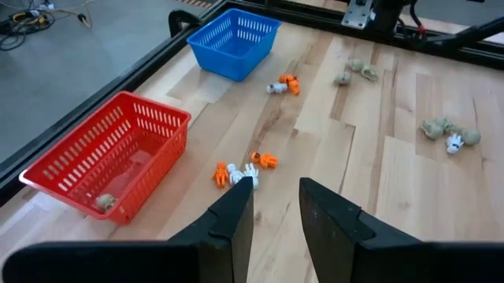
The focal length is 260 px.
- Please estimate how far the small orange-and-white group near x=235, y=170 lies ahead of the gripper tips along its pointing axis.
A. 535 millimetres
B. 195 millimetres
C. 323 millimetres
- B
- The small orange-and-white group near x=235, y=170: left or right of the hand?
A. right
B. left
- B
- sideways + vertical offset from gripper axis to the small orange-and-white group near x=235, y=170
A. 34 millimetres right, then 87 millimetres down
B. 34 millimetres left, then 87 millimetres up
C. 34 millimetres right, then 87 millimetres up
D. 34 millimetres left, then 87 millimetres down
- D
